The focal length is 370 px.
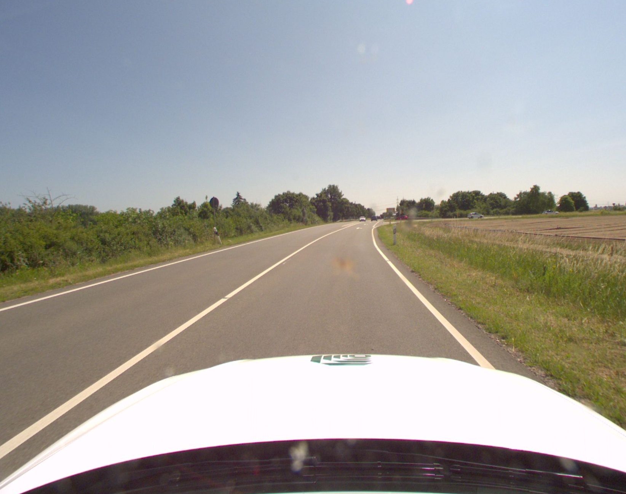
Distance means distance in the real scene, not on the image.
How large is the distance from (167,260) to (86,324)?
335 inches

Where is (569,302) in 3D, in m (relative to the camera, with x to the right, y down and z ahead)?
(4.40, 0.93, 6.14)

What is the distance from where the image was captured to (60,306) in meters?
6.94

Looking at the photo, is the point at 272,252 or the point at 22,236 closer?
the point at 22,236

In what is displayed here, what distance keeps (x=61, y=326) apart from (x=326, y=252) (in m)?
11.1

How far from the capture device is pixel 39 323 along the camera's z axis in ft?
19.1

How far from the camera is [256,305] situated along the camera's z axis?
6574 millimetres

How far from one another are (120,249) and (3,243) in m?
4.19

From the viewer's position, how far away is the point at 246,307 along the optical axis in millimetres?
6509

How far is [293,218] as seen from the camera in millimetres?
65816

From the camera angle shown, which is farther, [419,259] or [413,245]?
[413,245]

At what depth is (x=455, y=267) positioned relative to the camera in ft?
34.8

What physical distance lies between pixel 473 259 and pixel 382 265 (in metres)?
2.74

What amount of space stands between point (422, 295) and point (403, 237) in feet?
66.5

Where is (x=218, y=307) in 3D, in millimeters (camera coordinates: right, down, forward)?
(-1575, 993, 6504)

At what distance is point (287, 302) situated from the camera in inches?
265

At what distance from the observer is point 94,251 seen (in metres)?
14.3

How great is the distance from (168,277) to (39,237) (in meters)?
5.63

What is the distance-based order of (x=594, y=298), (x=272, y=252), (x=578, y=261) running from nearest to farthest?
(x=594, y=298), (x=578, y=261), (x=272, y=252)

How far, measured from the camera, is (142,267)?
12137mm

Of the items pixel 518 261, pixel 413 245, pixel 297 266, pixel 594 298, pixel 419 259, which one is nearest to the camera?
pixel 594 298

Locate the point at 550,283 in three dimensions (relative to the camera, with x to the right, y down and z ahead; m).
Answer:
(4.64, 0.70, 7.01)

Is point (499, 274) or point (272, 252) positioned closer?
point (499, 274)
